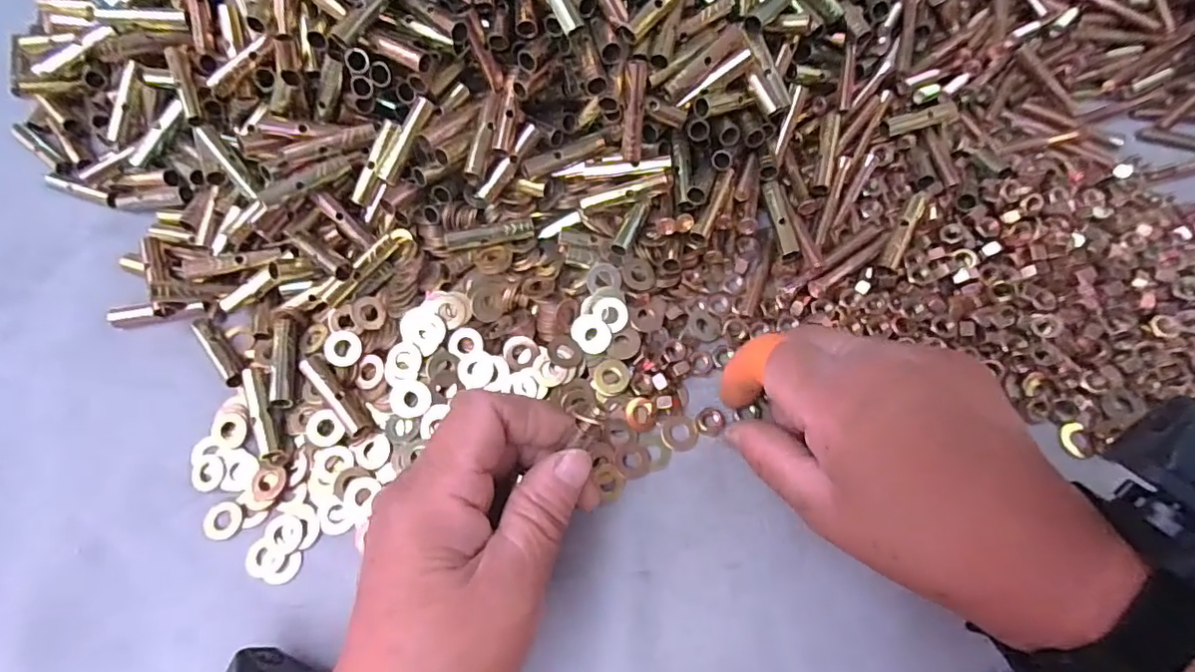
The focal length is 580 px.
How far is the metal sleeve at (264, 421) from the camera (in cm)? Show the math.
Edge pixels: (251, 366), (276, 464)
Physical span ≈ 4.6 cm
Span in pixels = √((276 − 251)² + (464 − 366)²) = 101 px
Depth = focal length × physical span / span in pixels = 580 × 4.6 / 101 = 26.4 cm
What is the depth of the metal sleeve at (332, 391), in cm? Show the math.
Edge pixels: (308, 356), (367, 432)
Physical span ≈ 4.4 cm
Span in pixels = √((367 − 308)² + (432 − 356)²) = 96 px
Depth = focal length × physical span / span in pixels = 580 × 4.4 / 96 = 26.6 cm
